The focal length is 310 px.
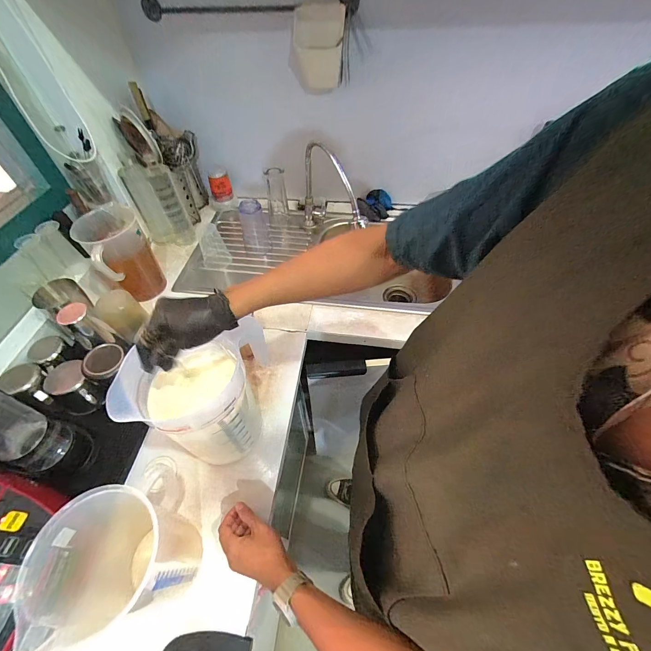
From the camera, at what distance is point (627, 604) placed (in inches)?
6.19

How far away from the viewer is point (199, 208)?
1.066 meters

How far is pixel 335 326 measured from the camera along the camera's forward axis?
789mm

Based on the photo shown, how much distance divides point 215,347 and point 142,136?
0.640 metres

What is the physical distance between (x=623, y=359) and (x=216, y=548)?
0.614 metres

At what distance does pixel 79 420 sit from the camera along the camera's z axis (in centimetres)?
62.0

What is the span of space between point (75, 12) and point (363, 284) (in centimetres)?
88.9

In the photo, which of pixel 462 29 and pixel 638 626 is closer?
pixel 638 626

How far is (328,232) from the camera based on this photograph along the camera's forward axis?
105.9 centimetres

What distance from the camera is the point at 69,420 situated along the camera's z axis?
0.613 meters

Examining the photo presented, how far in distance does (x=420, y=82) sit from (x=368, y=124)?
6.96 inches

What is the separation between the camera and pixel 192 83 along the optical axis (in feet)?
3.634

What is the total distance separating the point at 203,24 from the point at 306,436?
4.842 ft

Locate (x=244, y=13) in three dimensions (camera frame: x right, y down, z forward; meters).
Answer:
(-0.185, -0.688, 0.703)

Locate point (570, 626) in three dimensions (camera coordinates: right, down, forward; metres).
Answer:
(0.139, 0.173, 0.177)

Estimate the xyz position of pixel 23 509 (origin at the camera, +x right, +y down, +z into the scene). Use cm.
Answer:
(-39.4, 24.0, 36.8)

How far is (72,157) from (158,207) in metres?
0.230

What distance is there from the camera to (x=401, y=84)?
2.958ft

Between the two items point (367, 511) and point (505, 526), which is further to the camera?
point (367, 511)

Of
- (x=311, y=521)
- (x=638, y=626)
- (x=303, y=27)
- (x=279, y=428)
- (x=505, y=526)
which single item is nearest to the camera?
(x=638, y=626)

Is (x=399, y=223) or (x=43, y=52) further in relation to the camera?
(x=43, y=52)

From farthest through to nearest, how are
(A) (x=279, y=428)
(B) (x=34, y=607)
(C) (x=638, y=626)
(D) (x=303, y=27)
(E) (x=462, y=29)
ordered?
(E) (x=462, y=29), (D) (x=303, y=27), (A) (x=279, y=428), (B) (x=34, y=607), (C) (x=638, y=626)

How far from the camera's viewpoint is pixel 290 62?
829 millimetres
